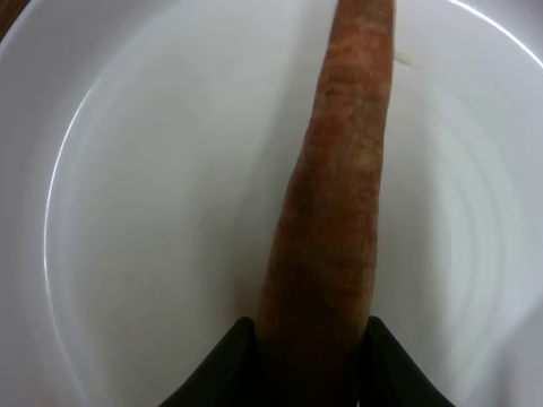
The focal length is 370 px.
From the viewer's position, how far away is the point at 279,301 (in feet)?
0.254

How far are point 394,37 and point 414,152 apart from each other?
0.030m

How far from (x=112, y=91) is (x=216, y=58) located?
3.2cm

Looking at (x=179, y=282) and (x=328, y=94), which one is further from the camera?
(x=179, y=282)

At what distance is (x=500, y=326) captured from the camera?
0.091 meters

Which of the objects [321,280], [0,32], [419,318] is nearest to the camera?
[321,280]

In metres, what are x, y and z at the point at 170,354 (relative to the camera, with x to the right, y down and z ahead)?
(-0.029, 0.044, 0.110)

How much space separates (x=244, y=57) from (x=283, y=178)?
0.117ft

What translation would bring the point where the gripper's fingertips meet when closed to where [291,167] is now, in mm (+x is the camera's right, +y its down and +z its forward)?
(-3, -44, 8)

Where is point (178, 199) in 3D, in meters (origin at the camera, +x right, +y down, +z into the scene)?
(-0.027, -0.001, 0.110)

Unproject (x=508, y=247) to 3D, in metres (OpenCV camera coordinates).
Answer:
(0.062, 0.011, 0.090)

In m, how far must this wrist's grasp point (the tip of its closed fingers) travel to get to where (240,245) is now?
0.030

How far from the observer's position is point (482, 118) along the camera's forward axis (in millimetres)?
91

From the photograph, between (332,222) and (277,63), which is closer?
(332,222)

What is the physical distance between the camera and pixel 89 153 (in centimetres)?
11.3

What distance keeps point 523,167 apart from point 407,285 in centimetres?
4.3

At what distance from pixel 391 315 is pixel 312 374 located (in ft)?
0.112

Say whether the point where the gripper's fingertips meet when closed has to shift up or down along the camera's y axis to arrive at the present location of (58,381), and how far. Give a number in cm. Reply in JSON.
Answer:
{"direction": "down", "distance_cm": 1.8}

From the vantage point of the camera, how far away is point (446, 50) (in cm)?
9.1

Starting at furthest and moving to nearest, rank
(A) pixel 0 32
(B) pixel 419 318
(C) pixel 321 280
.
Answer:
(A) pixel 0 32, (B) pixel 419 318, (C) pixel 321 280

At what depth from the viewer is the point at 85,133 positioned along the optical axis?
11.3 centimetres

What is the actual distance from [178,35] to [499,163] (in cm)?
9.5

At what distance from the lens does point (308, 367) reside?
0.074 m

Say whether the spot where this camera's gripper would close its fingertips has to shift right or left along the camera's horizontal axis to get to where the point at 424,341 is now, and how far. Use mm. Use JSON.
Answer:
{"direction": "right", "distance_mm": 33}

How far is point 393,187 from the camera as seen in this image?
9.7 centimetres

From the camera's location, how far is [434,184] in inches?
3.71
